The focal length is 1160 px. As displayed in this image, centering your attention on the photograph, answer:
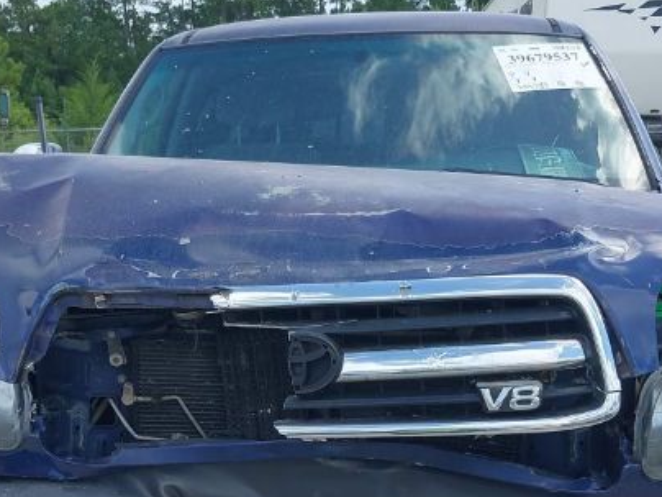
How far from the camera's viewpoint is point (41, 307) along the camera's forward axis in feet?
7.89

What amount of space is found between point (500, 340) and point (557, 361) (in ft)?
0.41

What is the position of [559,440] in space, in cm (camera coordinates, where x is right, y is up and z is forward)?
(51, -43, 261)

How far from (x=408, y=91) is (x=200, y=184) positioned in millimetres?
1452

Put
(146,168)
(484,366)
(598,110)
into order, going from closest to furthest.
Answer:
(484,366)
(146,168)
(598,110)

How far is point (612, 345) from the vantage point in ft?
7.83

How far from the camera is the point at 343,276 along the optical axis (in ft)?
7.89

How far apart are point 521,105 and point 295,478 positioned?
189 cm

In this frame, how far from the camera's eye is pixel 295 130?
400 cm

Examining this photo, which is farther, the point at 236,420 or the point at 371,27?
the point at 371,27

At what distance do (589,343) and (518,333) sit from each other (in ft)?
0.46

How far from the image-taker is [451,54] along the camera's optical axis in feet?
13.6

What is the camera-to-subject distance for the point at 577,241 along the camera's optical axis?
2470 millimetres

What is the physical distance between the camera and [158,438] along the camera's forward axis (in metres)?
2.69

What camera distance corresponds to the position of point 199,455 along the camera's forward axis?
2.56 metres

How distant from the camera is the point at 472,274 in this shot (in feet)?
7.89

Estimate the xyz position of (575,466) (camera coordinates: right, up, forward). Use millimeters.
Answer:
(537, -479, 2575)

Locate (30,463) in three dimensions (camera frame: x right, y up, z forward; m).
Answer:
(-0.68, -0.48, 2.55)

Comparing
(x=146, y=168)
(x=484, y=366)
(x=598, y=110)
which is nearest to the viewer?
(x=484, y=366)

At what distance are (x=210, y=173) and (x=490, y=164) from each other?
119 centimetres

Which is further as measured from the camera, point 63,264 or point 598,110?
point 598,110

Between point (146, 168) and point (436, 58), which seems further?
point (436, 58)

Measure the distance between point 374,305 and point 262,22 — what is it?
7.94ft
